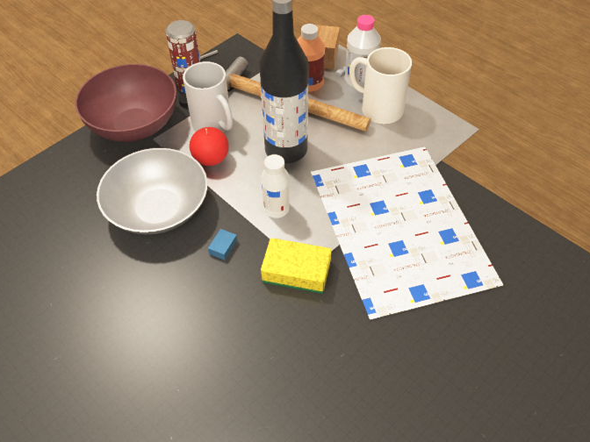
The vector from the bowl @ (126,102) to the block @ (222,244) has a length of 39 cm.
The z-distance from the camera to the block @ (222,244) is 99 cm.
The spot at (432,208) lies at a distance from the mug @ (207,100) of about 42 cm.
From the camera's viewpoint, the farther of the spot at (163,168) and the spot at (186,388) is the spot at (163,168).
The bowl @ (126,102) lies at roughly 119 cm from the camera.
The real-world distance between the spot at (387,424) and the spot at (491,174) is approximately 149 cm.
The range from the camera to the mug @ (207,100) is 108 cm.
